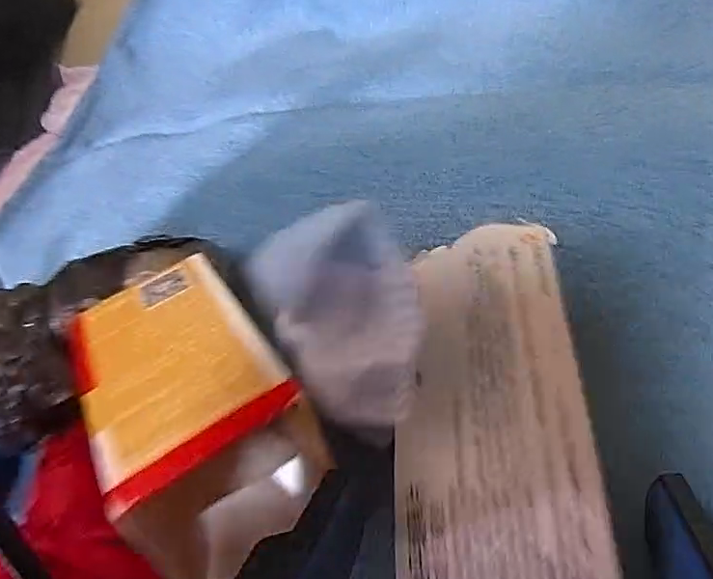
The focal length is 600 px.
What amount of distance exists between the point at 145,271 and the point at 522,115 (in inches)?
5.87

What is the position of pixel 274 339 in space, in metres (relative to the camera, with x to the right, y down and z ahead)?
(-0.019, 0.011, 0.135)

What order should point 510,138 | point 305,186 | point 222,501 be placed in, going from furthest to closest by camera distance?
1. point 305,186
2. point 510,138
3. point 222,501

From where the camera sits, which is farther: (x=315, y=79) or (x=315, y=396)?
(x=315, y=79)

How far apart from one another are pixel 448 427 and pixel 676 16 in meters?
0.229

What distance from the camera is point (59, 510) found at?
0.159 m

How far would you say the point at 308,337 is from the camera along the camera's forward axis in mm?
126

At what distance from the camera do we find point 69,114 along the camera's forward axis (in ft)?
1.620

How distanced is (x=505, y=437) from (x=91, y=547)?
12.3 cm

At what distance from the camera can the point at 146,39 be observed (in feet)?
1.481

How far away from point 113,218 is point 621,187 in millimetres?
257

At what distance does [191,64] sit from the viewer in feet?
1.344

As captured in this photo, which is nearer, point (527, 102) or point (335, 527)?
point (335, 527)

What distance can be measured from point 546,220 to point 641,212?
3.0 cm

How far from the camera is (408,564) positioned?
0.354ft

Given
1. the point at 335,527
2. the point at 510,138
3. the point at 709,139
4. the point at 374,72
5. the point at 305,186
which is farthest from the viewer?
the point at 374,72

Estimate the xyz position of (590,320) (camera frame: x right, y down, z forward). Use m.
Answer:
(0.061, 0.008, 0.148)

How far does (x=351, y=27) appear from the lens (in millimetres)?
346

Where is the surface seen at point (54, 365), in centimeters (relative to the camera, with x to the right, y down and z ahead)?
(-9.6, 2.1, 16.7)

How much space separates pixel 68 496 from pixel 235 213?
137 mm

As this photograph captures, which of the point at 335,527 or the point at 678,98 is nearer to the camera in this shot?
the point at 335,527

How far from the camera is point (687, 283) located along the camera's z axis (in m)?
0.141

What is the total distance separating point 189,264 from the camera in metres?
0.171
